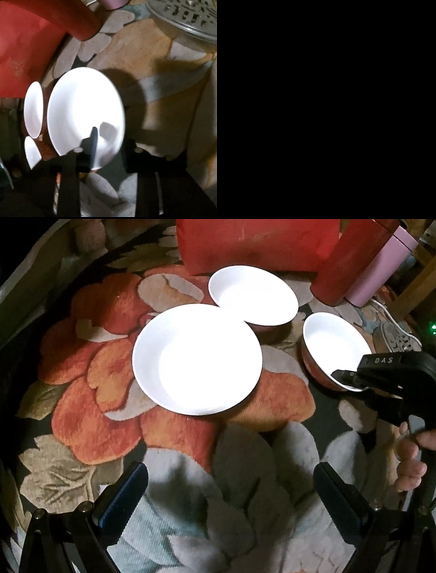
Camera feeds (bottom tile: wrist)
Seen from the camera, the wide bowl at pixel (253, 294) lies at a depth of 239 mm.
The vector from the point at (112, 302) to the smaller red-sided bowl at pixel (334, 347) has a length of 317 mm.
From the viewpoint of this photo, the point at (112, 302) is 239 mm away.
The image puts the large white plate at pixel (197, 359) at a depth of 202 mm.
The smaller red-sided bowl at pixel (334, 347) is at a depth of 230 mm.
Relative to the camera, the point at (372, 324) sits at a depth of 306 mm.
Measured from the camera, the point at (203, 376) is 199 mm away.
